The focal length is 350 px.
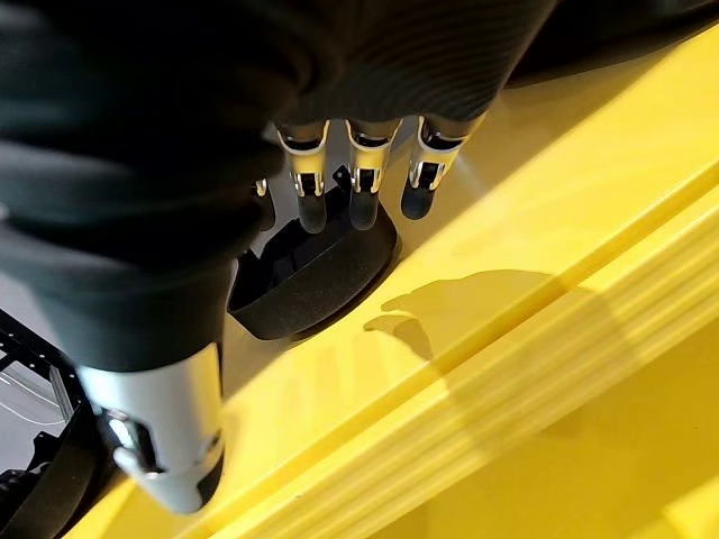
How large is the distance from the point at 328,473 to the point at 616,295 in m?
0.109

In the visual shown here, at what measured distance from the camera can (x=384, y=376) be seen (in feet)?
0.464

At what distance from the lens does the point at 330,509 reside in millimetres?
132

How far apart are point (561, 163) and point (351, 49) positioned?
164mm

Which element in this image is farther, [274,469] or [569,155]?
[569,155]

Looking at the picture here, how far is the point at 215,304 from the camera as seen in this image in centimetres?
6.4

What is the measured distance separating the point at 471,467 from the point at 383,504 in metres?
0.035

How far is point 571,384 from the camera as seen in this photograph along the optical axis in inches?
4.45

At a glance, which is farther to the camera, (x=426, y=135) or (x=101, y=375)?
(x=426, y=135)

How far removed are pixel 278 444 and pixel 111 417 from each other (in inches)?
3.98

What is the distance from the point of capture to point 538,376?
0.369 feet

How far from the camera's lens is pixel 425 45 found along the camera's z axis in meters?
0.066

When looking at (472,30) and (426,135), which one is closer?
(472,30)

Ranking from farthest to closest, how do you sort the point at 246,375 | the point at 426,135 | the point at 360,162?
the point at 246,375, the point at 360,162, the point at 426,135

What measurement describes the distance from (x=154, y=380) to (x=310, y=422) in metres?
0.099

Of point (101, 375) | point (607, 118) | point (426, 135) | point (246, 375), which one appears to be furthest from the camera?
point (246, 375)

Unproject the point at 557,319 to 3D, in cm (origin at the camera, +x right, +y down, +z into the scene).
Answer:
(6.5, 1.0, 10.8)

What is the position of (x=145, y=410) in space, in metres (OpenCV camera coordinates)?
(-0.038, 0.024, 0.069)

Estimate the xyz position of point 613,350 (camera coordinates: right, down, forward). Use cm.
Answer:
(8.3, 2.0, 10.9)

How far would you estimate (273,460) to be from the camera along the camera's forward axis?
14.9 cm

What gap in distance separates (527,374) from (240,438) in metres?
0.151

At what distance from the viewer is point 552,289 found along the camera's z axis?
0.119 m

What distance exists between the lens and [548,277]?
119 mm
